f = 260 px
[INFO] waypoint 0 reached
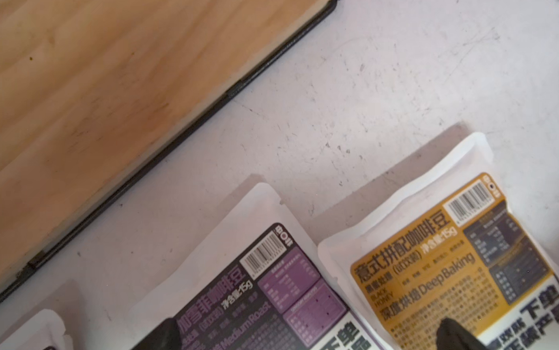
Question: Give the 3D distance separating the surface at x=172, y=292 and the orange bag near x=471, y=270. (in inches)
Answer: roughly 6.1 in

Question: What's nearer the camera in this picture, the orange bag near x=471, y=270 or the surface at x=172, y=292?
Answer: the orange bag near x=471, y=270

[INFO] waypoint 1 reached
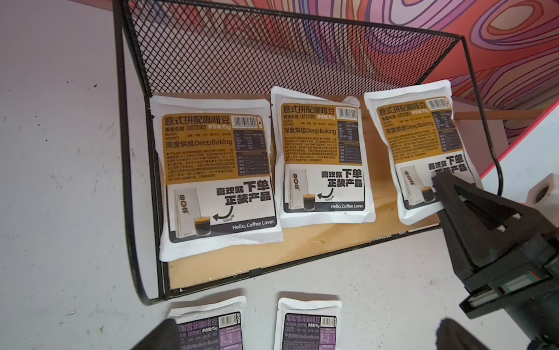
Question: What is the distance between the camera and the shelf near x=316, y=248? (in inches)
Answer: roughly 9.1 in

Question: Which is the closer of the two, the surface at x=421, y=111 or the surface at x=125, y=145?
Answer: the surface at x=125, y=145

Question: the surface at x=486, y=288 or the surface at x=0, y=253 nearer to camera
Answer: the surface at x=486, y=288

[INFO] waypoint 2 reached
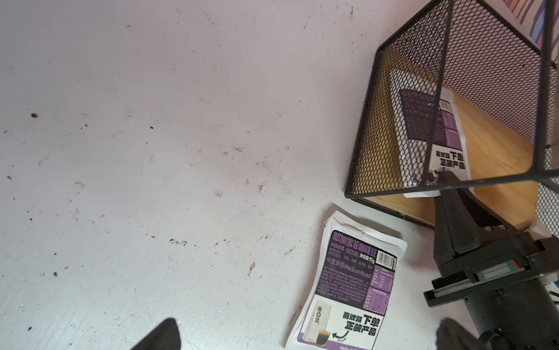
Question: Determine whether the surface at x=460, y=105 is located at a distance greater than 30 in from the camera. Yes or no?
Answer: no

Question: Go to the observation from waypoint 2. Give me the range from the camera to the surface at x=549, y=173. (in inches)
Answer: roughly 3.9 in

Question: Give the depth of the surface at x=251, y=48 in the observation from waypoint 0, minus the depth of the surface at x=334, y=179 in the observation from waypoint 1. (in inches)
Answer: -4.0 in

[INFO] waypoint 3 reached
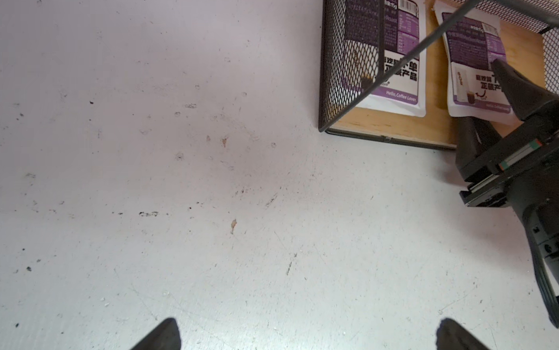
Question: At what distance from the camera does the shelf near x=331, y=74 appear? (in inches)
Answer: roughly 8.6 in

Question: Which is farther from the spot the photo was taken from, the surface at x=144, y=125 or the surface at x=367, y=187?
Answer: the surface at x=367, y=187

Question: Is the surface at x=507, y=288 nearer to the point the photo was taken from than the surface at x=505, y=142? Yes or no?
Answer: no

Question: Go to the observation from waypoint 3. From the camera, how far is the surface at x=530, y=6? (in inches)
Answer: roughly 3.6 in

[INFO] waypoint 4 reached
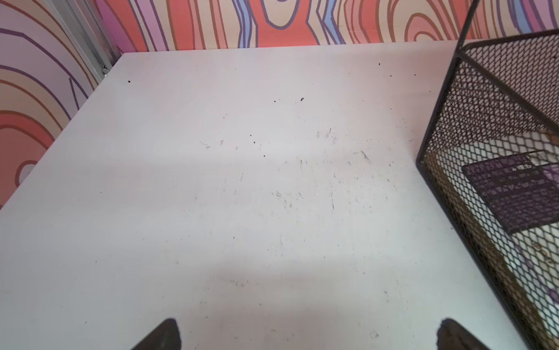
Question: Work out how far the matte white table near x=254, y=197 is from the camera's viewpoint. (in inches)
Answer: roughly 8.7 in

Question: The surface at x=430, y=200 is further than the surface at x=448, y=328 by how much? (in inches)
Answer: roughly 4.7 in

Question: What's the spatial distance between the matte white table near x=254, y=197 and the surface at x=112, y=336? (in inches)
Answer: roughly 4.8 in

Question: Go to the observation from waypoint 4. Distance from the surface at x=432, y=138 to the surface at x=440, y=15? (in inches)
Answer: roughly 11.0 in

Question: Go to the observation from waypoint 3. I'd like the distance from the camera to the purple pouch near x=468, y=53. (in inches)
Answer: roughly 10.0 in

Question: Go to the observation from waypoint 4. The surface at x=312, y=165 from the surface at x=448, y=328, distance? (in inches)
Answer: roughly 6.6 in

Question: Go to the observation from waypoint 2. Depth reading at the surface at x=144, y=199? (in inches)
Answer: roughly 8.0 in

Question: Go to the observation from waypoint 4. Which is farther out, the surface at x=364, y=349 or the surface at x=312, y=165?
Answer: the surface at x=312, y=165

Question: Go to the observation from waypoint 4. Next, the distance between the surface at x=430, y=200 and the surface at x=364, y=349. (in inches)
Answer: roughly 4.6 in

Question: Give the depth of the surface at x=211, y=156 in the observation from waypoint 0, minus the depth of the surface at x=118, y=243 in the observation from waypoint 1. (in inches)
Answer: -7.6 in

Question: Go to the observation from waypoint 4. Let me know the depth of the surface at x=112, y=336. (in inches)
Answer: roughly 6.6 in

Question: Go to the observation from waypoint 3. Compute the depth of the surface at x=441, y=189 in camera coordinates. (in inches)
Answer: roughly 10.3 in

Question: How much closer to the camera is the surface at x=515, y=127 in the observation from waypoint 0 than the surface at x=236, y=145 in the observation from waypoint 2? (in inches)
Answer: 4.1 in

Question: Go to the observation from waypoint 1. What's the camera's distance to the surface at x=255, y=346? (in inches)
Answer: roughly 13.6 in

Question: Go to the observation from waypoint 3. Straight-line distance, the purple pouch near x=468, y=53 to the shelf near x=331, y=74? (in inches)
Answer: roughly 6.2 in

